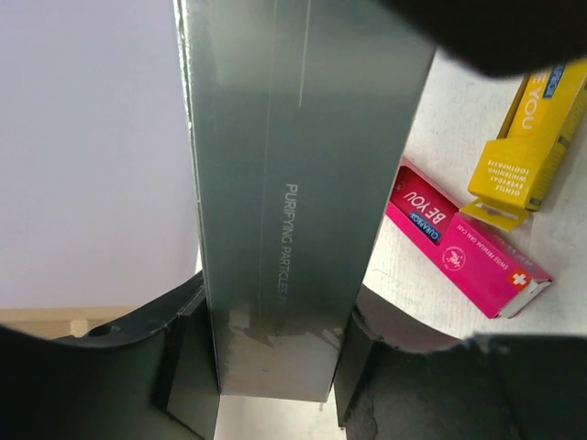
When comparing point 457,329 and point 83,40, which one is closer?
point 457,329

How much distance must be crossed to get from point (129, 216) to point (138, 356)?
61.3cm

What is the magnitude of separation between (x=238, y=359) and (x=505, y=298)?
17.3 cm

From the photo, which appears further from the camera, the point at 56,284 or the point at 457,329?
the point at 56,284

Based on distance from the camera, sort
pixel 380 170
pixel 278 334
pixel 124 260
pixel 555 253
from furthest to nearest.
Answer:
pixel 124 260, pixel 555 253, pixel 278 334, pixel 380 170

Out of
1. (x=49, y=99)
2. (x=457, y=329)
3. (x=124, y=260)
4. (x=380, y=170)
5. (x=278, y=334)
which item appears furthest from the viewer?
(x=124, y=260)

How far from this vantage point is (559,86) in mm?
204

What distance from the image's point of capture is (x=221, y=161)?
0.223ft

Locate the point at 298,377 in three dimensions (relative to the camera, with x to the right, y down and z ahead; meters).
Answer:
(0.002, 0.050, 0.118)

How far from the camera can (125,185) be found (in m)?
0.61

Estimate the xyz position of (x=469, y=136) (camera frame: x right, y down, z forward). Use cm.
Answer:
(13.7, -6.8, 27.6)

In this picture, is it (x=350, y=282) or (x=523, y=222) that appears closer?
(x=350, y=282)

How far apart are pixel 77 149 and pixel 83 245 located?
0.15m

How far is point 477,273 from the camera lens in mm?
225

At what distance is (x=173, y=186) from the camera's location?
0.66 metres

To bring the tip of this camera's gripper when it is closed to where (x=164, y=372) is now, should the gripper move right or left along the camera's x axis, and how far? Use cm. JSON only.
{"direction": "left", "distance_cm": 2.1}

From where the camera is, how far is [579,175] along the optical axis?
0.714 feet

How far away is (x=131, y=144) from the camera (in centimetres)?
61.4

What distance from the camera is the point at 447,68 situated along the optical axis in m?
0.30

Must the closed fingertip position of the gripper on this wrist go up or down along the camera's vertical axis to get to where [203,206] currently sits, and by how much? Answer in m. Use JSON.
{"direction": "up", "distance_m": 0.021}

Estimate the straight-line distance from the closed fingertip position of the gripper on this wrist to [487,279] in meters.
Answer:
0.14

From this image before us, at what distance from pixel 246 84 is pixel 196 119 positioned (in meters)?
0.01

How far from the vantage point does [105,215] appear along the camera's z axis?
0.60m

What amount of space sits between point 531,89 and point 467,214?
8.6 cm

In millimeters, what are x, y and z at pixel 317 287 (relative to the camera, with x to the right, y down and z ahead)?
(6, 16, 89)

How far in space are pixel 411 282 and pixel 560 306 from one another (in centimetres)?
10.6

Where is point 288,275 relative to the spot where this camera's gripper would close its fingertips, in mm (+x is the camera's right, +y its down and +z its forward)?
(4, -5, -62)
